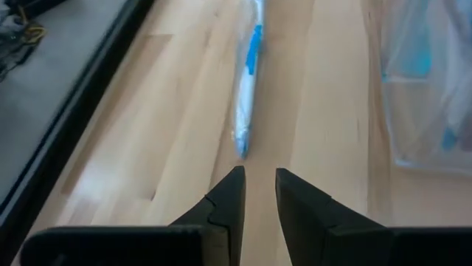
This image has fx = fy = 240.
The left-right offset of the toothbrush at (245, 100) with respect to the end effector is 5 mm to the left.
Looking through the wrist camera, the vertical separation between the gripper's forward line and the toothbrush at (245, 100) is 17 mm up.
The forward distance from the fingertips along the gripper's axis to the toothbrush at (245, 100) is 91 mm.
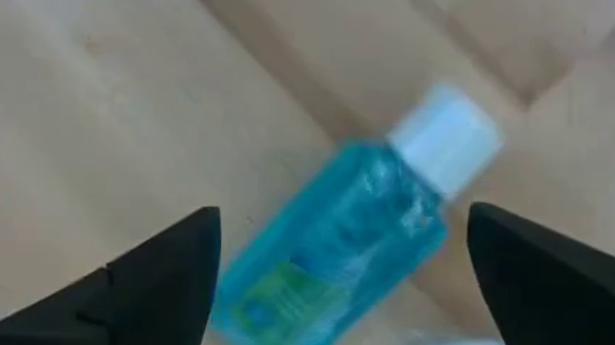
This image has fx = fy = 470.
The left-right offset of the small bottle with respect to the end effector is 2 mm to the right.
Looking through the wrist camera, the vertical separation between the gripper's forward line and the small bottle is 8 mm down.
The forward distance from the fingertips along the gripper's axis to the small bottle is 13 mm.
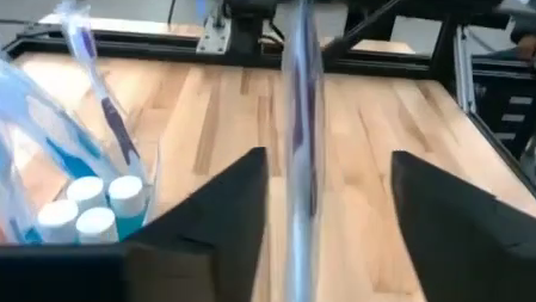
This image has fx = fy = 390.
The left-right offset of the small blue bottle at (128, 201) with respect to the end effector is 129 mm to the left.
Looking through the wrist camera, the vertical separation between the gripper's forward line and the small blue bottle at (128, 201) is 108 mm down.
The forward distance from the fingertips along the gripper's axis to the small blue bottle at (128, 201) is 136 mm.
